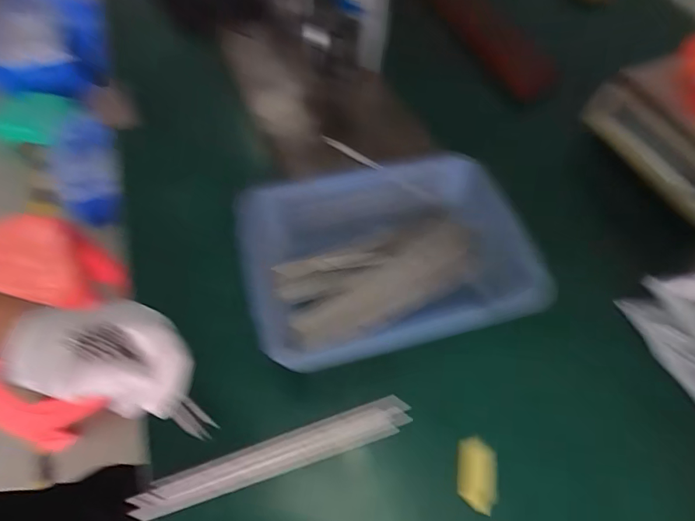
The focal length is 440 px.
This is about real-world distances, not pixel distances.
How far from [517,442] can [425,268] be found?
0.757 ft

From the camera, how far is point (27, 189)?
1.41 metres

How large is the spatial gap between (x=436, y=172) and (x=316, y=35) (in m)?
0.27

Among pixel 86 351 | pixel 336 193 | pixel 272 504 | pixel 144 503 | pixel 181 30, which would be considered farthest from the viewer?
pixel 272 504

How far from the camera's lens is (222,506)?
3.294 feet

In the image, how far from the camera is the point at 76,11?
53.71 inches

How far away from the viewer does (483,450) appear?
43.2 cm

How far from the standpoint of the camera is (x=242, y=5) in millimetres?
805

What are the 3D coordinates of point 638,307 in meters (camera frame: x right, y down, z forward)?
(0.360, 0.058, 0.508)

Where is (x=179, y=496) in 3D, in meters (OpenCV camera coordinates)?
(-0.158, 0.226, 0.431)

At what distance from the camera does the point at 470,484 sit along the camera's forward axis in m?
0.43

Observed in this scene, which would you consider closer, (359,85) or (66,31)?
(359,85)

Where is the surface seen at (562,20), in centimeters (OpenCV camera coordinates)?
(51.6, -57.5, 100.1)

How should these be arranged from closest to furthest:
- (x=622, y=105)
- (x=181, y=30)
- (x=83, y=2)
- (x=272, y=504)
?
(x=622, y=105) → (x=181, y=30) → (x=272, y=504) → (x=83, y=2)

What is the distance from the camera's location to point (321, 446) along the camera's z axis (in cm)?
45.2

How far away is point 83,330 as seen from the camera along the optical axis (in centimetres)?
25.8

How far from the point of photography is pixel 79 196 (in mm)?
1254

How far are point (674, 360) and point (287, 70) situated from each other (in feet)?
2.31

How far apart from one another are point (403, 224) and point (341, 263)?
10.1 cm

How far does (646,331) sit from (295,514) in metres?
0.85

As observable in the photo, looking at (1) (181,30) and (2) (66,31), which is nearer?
(1) (181,30)

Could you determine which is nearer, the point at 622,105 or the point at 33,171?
the point at 622,105

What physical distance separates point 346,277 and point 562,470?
32.9 cm
